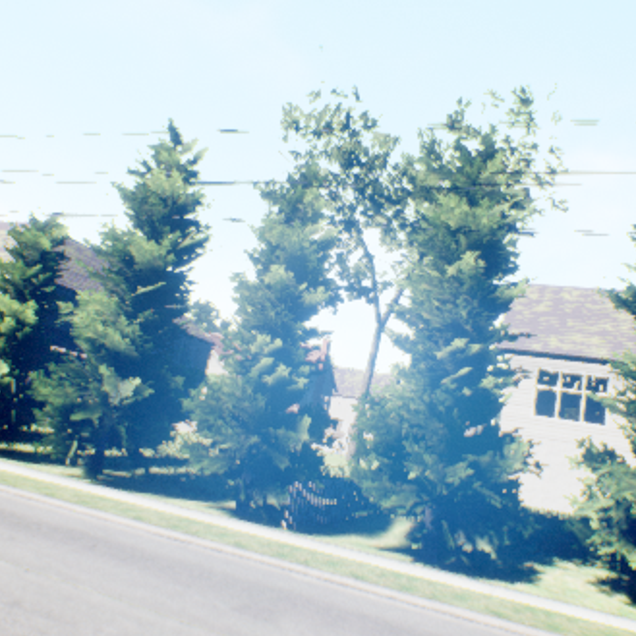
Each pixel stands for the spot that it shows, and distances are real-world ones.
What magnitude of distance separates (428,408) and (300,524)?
4.86 metres

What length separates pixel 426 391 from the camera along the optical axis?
15.5m

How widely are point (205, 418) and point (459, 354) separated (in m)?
7.75

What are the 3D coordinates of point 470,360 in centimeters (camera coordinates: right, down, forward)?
(409, 111, 1632)

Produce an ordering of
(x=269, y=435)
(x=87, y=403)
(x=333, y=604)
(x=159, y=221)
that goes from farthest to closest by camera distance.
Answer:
(x=159, y=221)
(x=87, y=403)
(x=269, y=435)
(x=333, y=604)

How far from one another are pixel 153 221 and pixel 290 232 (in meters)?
5.78

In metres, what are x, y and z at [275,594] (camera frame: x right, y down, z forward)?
(-0.66, 4.47, 10.30)

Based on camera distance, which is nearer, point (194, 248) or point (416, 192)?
point (194, 248)

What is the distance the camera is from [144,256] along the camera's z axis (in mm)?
20459

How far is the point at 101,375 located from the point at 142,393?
2186 mm

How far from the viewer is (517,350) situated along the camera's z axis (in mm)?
25285

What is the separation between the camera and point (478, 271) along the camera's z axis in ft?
51.6

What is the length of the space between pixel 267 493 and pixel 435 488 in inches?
187

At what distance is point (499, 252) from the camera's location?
16.4m

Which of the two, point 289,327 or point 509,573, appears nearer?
point 509,573

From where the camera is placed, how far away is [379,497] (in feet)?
51.1

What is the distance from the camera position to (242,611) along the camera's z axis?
904cm

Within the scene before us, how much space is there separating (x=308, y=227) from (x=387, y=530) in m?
9.31

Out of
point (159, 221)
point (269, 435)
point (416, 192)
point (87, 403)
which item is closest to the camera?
point (269, 435)

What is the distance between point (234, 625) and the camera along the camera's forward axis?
8397 millimetres

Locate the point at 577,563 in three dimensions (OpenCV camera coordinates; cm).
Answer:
(649, 610, 1547)

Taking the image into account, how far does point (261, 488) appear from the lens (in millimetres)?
17821

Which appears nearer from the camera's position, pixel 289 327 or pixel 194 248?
pixel 289 327
